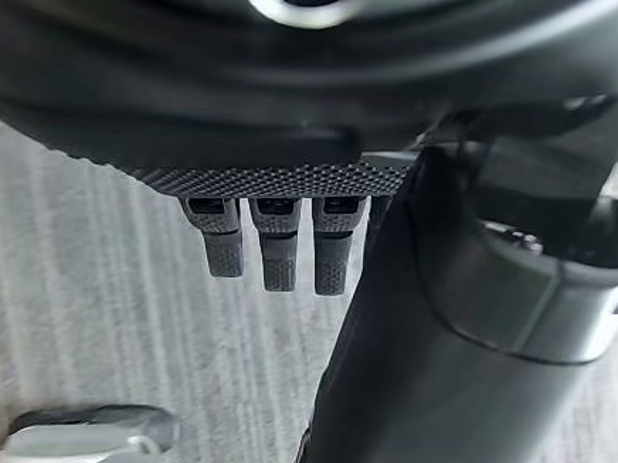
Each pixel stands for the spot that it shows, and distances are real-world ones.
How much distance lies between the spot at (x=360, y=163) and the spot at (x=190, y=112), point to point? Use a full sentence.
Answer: The segment joining the spot at (x=360, y=163) and the spot at (x=190, y=112) has a length of 29mm.
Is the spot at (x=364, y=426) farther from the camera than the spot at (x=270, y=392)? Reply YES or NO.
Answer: NO.
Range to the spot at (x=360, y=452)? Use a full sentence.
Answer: The distance between the lens and the spot at (x=360, y=452) is 72mm.
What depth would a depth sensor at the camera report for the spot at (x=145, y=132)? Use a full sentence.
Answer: The spot at (x=145, y=132) appears at a camera distance of 66mm.
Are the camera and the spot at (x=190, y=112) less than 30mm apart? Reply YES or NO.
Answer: NO.
